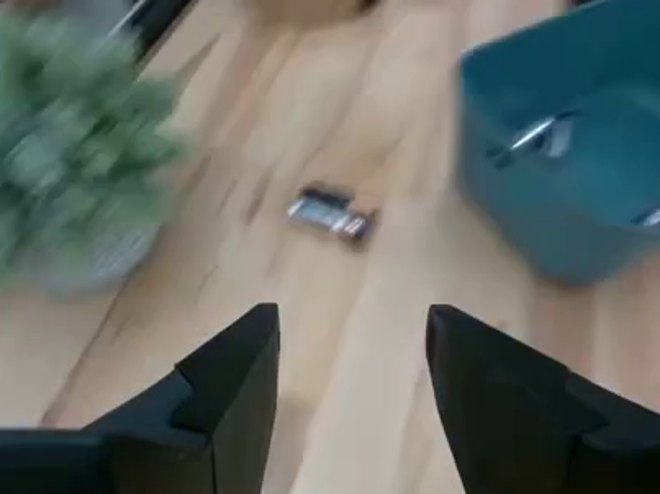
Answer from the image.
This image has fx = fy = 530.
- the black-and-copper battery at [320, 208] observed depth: 32 cm
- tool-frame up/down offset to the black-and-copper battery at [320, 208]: 4 cm down
